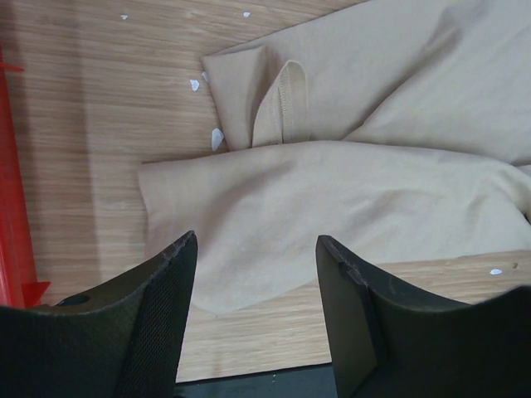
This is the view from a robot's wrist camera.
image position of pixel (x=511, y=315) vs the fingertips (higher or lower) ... lower
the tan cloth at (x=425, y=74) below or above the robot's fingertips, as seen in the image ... above
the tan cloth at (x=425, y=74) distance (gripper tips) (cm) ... 22.6
